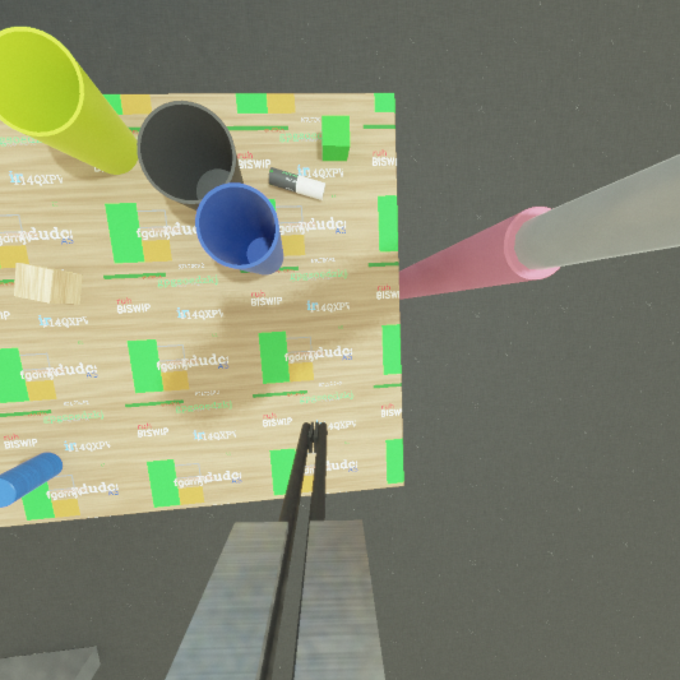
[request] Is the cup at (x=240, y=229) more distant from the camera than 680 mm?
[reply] no
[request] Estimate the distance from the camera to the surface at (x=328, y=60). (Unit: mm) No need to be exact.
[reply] 881 mm
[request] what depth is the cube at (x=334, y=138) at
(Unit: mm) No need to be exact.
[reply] 291 mm
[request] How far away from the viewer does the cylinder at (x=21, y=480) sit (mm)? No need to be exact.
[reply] 286 mm
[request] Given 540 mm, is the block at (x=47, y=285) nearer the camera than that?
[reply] yes
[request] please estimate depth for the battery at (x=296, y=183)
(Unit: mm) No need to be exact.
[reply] 305 mm
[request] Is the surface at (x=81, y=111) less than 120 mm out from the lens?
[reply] no
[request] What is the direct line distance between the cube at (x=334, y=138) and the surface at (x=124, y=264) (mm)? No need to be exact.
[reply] 289 mm
